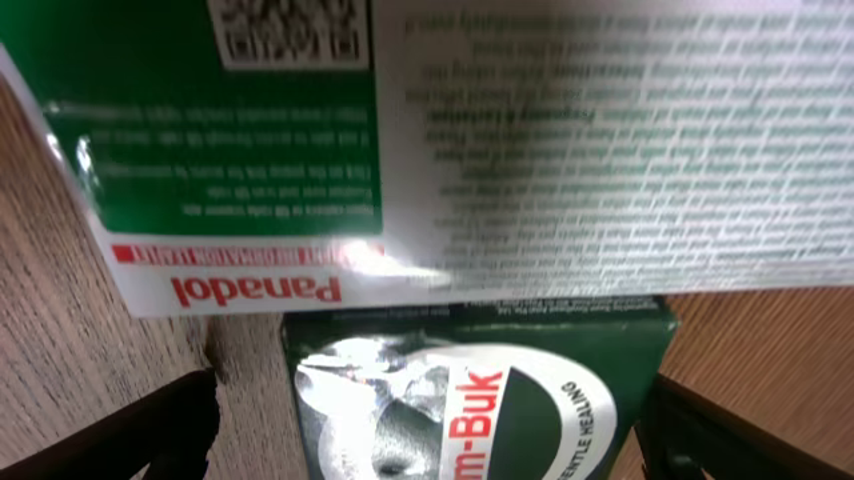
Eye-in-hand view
From the tips of the fingers, how far is it to the green Zam-Buk box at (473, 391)?
A. 2 centimeters
B. 1 centimeter
A

